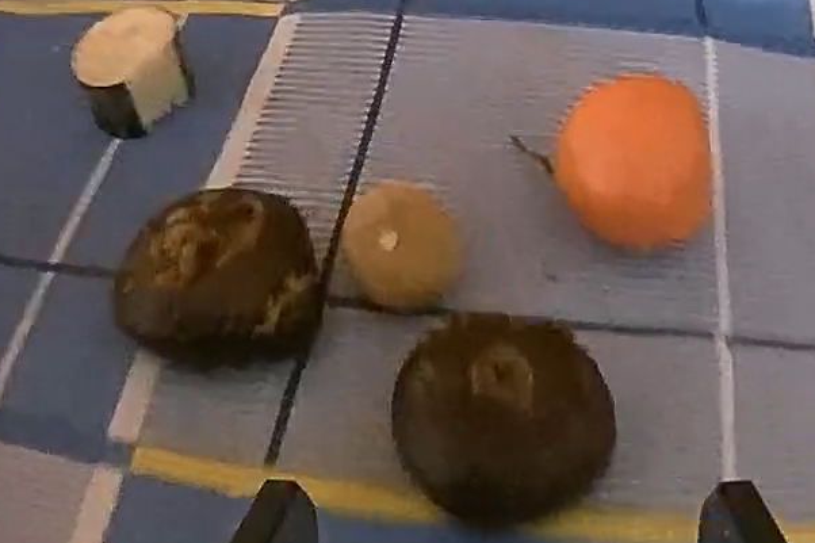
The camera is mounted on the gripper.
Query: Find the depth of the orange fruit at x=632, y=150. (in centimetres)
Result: Maybe 17.6 cm.
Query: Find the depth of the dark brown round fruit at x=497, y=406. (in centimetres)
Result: Maybe 15.2 cm.
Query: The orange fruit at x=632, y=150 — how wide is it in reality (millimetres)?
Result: roughly 36 mm
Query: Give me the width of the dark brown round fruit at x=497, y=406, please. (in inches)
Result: My estimate is 1.6 in.
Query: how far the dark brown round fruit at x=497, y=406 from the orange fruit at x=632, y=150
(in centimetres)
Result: The distance is about 6.3 cm.
